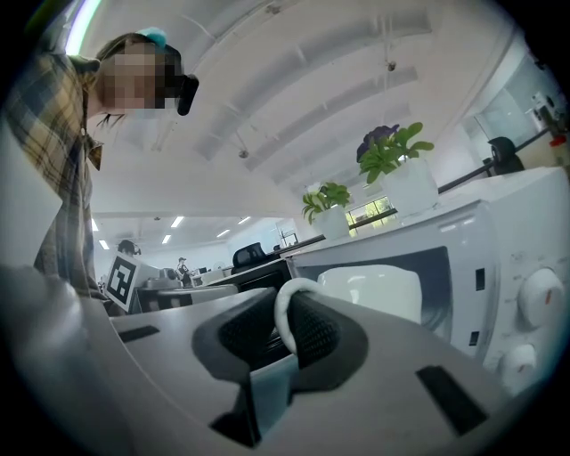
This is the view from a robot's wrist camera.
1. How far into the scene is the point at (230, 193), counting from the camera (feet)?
10.8 ft
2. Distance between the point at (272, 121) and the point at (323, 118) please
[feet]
4.3 ft
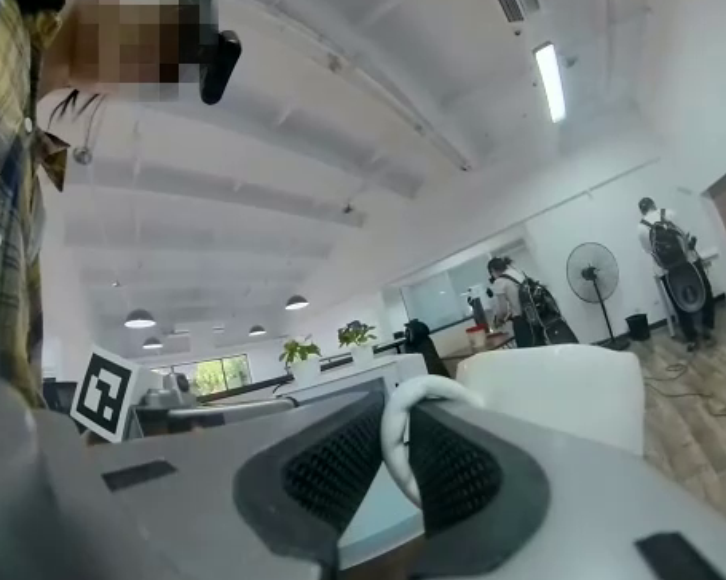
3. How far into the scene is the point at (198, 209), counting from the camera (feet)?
11.0 ft
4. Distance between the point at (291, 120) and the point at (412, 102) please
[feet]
4.5 ft
